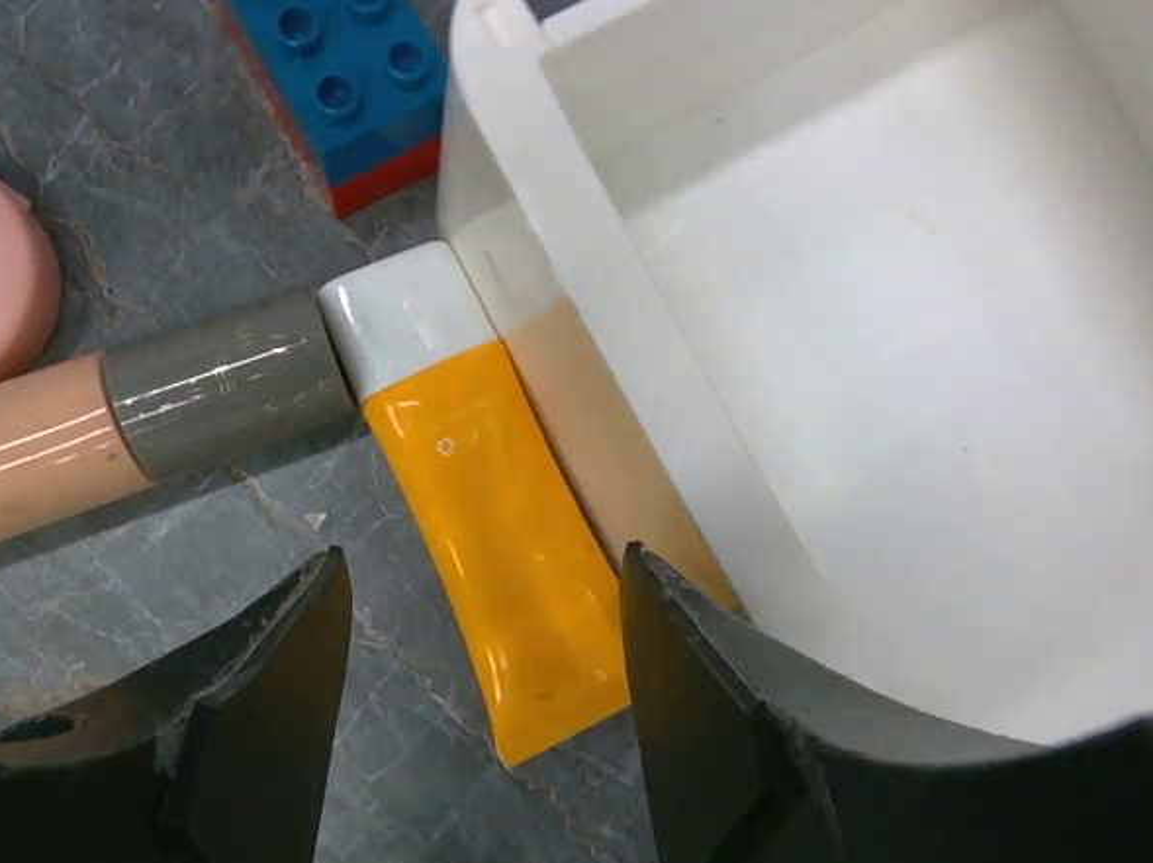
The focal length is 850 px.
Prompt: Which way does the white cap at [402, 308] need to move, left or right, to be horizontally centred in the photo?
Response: Right

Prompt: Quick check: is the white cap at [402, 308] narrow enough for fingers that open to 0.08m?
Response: Yes

